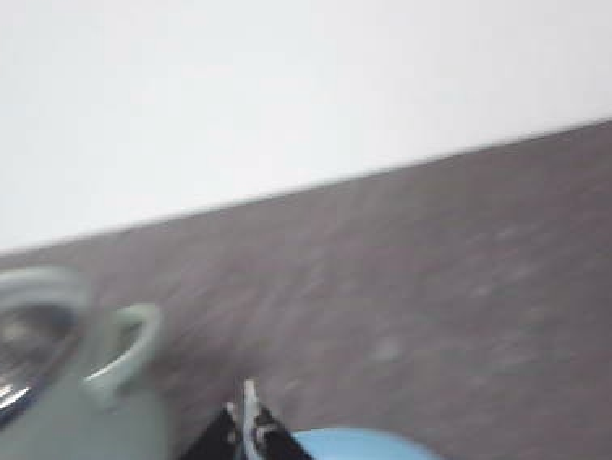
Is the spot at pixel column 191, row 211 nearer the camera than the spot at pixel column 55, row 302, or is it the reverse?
The spot at pixel column 55, row 302.
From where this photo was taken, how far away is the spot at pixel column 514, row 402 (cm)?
44.1 centimetres.
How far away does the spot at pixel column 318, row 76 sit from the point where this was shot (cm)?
80.0 centimetres.
